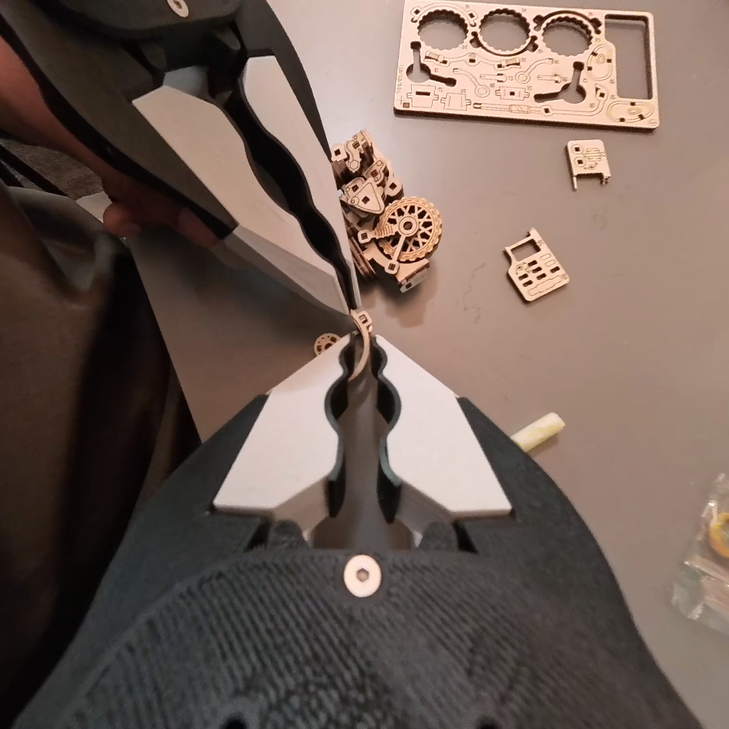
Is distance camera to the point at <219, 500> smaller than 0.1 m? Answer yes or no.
yes

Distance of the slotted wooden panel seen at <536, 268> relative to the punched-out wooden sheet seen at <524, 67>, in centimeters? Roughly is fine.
about 14 cm

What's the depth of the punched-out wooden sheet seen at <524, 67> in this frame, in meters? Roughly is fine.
about 0.20 m

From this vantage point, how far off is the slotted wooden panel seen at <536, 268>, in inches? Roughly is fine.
about 7 in

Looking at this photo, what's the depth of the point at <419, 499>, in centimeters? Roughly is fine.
about 7 cm

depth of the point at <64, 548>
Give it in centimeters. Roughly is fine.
about 15 cm

